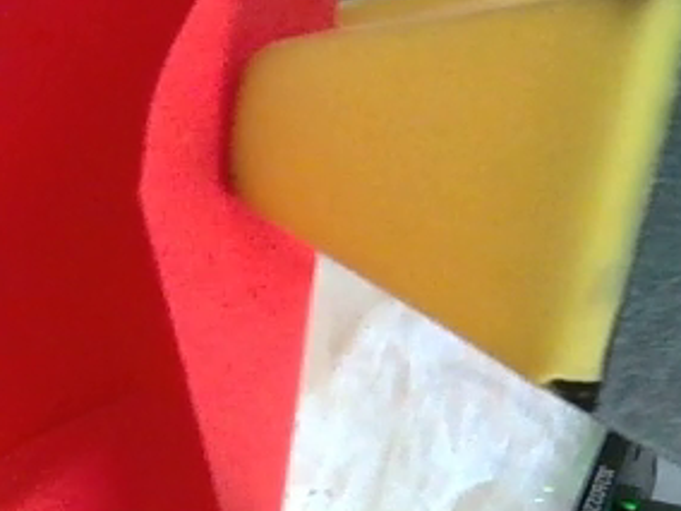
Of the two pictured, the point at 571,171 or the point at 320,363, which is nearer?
the point at 571,171

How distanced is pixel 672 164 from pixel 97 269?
0.195 ft

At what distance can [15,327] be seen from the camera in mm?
98

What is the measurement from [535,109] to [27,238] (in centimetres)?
5.3

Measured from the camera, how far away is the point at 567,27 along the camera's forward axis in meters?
0.08

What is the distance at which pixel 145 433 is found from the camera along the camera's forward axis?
11.1 cm

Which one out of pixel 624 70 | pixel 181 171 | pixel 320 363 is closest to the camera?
pixel 624 70

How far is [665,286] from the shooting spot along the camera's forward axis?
0.266ft

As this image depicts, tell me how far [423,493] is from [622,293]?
15.3 centimetres

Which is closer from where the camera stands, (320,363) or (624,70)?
(624,70)

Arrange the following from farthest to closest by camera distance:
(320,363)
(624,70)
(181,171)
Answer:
(320,363), (181,171), (624,70)

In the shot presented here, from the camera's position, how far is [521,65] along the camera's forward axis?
78 millimetres

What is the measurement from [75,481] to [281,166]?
0.150ft

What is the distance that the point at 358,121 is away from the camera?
0.09 meters

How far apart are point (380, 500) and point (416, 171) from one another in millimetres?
133

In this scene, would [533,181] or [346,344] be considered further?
[346,344]

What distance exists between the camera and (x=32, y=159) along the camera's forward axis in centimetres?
9.7

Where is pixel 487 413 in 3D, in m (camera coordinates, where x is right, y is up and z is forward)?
(0.039, -0.043, 0.262)

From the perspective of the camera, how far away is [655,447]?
85 mm

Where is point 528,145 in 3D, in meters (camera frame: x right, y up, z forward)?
(0.015, 0.009, 0.078)

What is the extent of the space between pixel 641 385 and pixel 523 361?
0.035 ft

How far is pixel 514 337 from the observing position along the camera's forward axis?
8.0 centimetres

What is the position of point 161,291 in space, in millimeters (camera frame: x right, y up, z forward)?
(-21, -4, 108)
